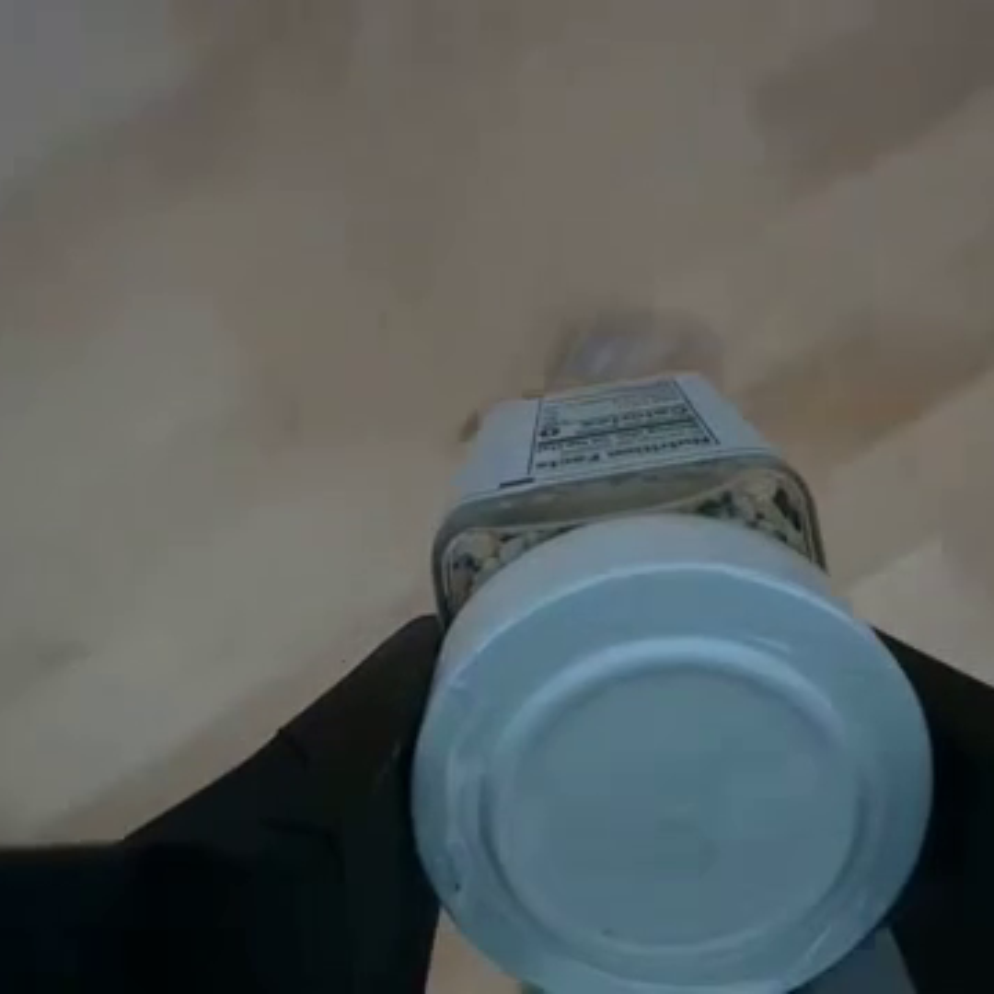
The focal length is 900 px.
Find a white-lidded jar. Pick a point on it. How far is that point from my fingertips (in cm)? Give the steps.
Where the fingertips would meet: at (654, 661), depth ~ 11.0 cm
White-lidded jar: at (672, 782), depth ~ 7.9 cm
Forward = object depth - fingertip depth = 7.9 - 11.0 = -3.1 cm
Right of the fingertips ~ -0.1 cm
Down from the fingertips ~ 0.5 cm
Total distance = sqrt(forward**2 + right**2 + down**2) = sqrt((-3.1)**2 + (-0.1)**2 + 0.5**2) = 3.1 cm
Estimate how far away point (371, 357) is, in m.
0.290
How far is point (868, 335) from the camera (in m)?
0.314
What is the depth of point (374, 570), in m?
0.307
